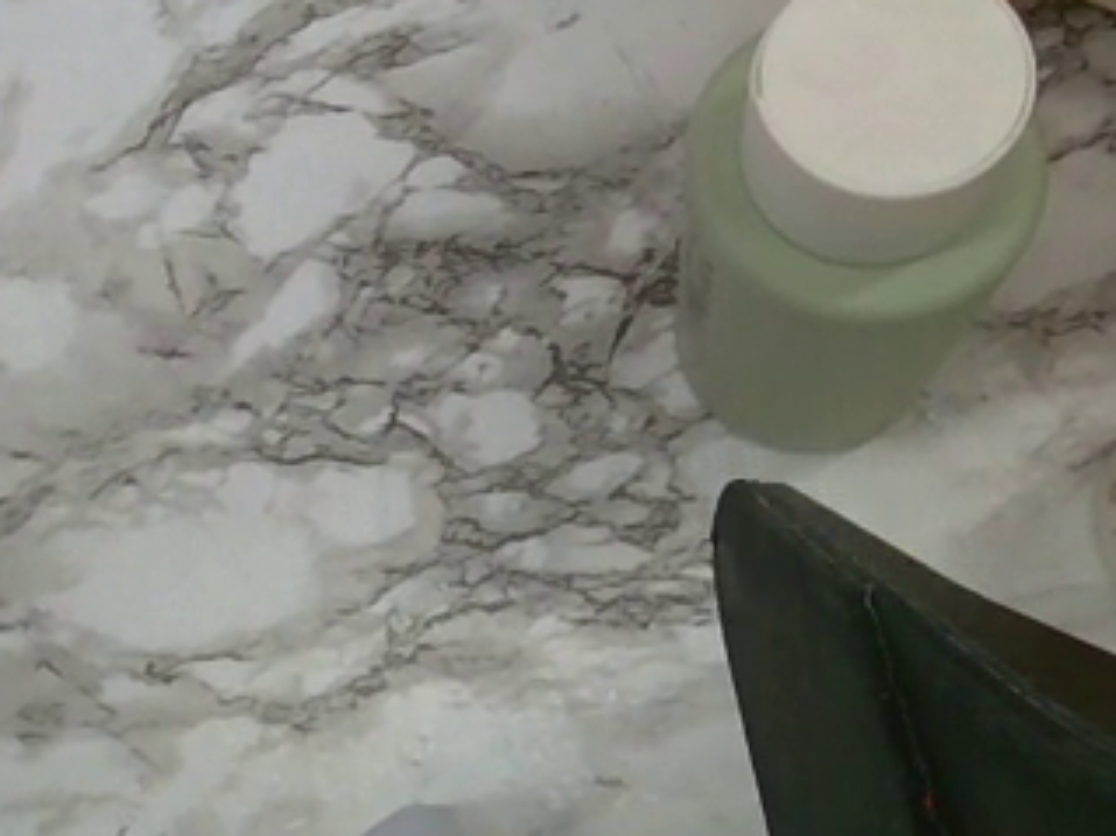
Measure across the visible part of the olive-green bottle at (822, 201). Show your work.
Actual span ≈ 6.6 cm
Edge pixels: (688, 195), (1041, 211)
Span in pixels = √((1041 - 688)² + (211 - 195)²) = 353 px
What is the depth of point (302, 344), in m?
0.41
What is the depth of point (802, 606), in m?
0.12
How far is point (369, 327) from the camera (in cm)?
40.9
